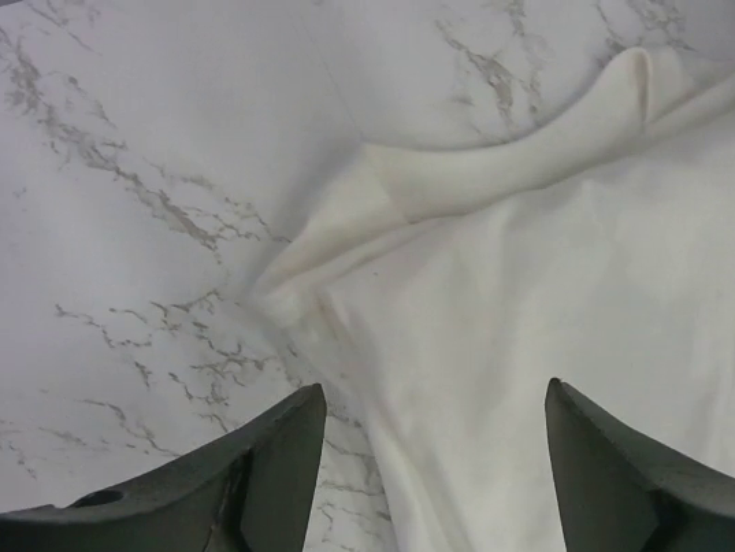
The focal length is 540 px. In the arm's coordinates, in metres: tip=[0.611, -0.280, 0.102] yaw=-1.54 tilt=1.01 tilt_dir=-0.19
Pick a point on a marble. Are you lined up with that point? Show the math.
Marble: pixel (171, 136)
Spot straight below the gripper: (392, 394)
Gap right in the picture: about -0.078 m
Gap up in the picture: about 0.094 m
Picture right, in the arm's axes = (cos(yaw), sin(yaw)) = (cos(-1.54), sin(-1.54)) = (0.031, -1.000)
Picture up, in the arm's axes = (-sin(yaw), cos(yaw)) = (1.000, 0.031)
Move = gap right * picture right + gap up * picture up = -0.078 * (0.031, -1.000) + 0.094 * (1.000, 0.031) = (0.092, 0.081) m
New position = tip + move = (0.611, -0.280) + (0.092, 0.081) = (0.703, -0.199) m
Distance to move = sqrt(0.092^2 + 0.081^2) = 0.123 m
Lined up (within 0.02 m)? 0.123 >= 0.02, so no
